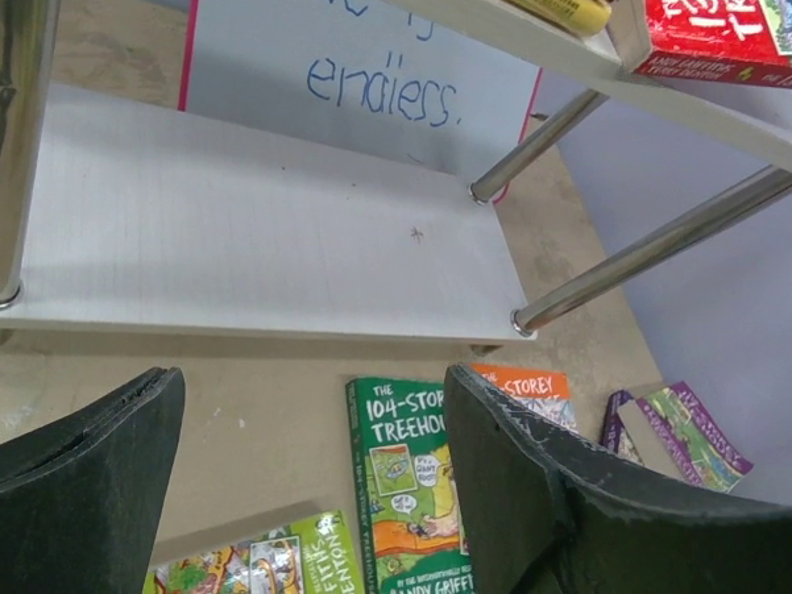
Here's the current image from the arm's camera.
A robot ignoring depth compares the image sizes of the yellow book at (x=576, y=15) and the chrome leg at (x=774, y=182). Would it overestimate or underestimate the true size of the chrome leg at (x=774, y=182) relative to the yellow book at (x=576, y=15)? underestimate
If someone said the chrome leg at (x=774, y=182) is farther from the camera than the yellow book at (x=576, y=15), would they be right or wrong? right
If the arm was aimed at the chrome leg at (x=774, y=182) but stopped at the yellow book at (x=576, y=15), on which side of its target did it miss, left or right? left
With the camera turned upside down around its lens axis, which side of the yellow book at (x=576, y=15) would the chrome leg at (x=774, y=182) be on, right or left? left
